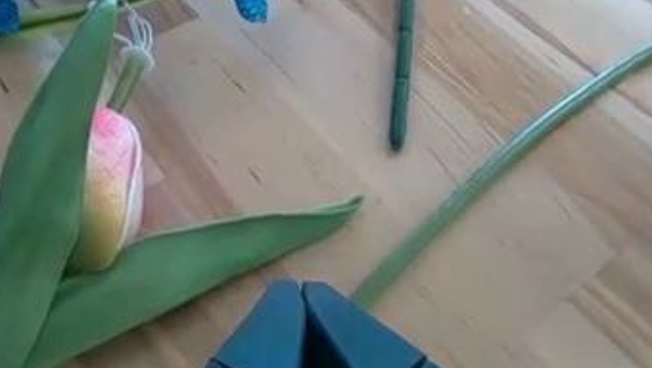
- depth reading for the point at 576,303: 16.0 centimeters
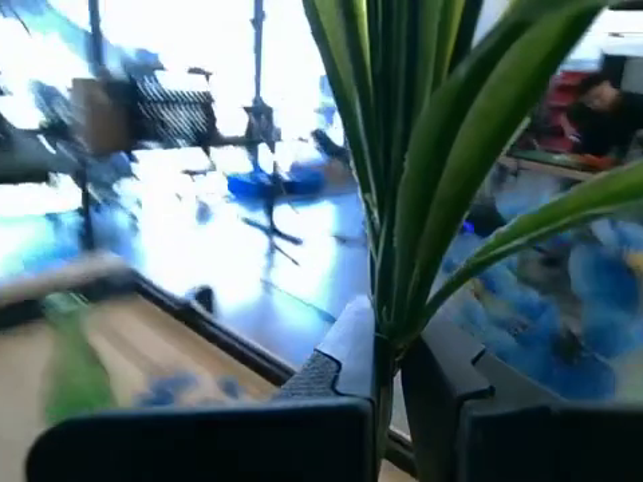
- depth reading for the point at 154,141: 236.5 centimeters
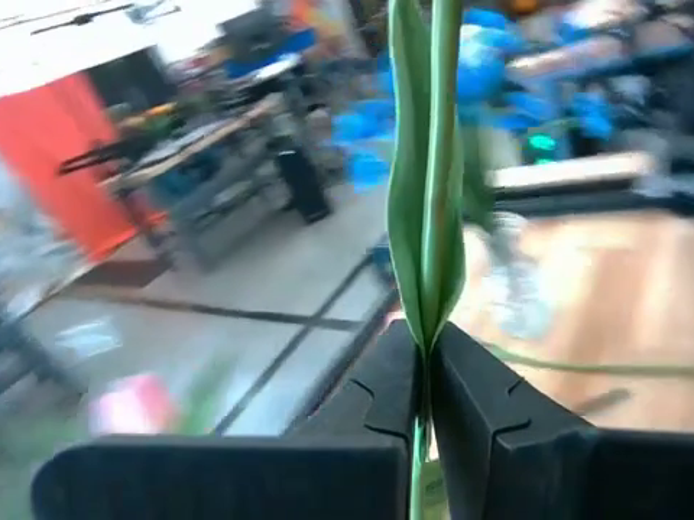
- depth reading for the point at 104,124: 414.3 centimeters
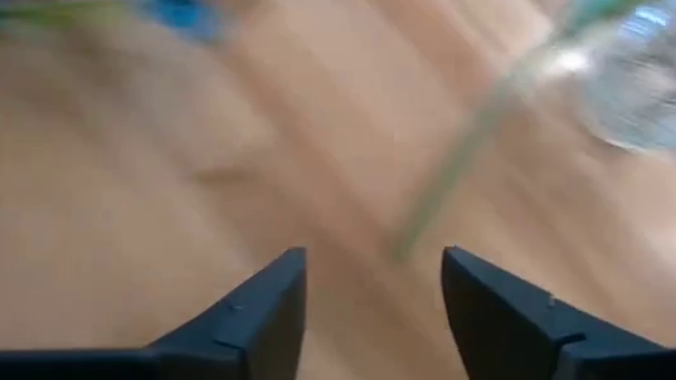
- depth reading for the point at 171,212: 16.0 centimeters
